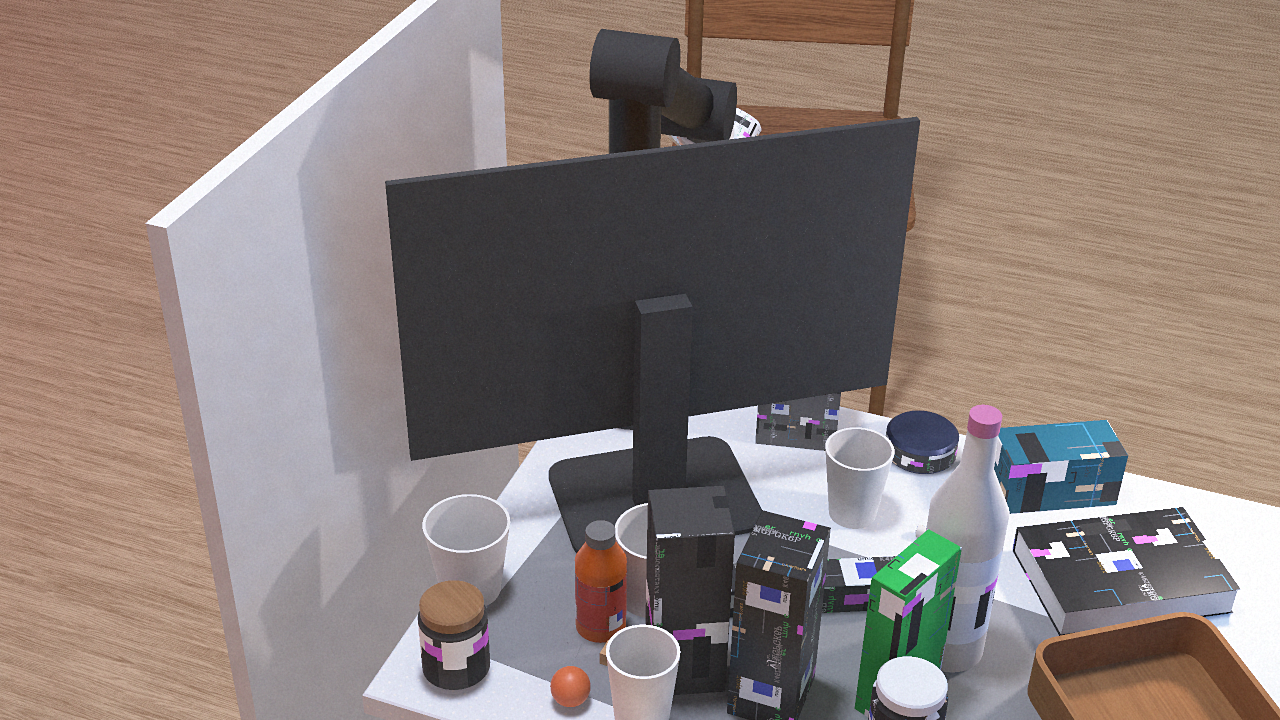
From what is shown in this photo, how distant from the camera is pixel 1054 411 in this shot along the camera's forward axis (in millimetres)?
3134

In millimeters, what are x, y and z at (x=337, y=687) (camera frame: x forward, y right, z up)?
(1865, -346, -375)

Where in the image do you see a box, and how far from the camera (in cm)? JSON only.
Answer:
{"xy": [1059, 466], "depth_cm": 181.7}

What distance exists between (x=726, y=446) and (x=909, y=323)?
5.003 ft

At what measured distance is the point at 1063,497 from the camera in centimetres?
184.6

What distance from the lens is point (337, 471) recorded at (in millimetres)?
1744

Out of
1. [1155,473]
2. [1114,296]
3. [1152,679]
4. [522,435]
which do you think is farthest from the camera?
[1114,296]

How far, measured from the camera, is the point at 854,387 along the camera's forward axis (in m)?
1.843

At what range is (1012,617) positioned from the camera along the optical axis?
67.55 inches

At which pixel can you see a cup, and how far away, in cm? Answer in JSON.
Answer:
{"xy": [468, 532], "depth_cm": 174.0}

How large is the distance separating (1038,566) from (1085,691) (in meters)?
0.156

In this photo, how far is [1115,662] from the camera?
1660 mm

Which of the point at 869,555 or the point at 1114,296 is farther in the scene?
the point at 1114,296

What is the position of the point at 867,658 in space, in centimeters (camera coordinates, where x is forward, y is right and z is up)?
(156.1, 21.8, -28.6)

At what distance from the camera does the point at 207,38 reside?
4446 millimetres

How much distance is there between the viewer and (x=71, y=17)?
4.546 meters

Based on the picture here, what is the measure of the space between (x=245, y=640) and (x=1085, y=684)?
84.4cm

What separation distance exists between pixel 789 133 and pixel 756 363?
27.8 centimetres

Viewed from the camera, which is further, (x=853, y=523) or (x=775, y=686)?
(x=853, y=523)
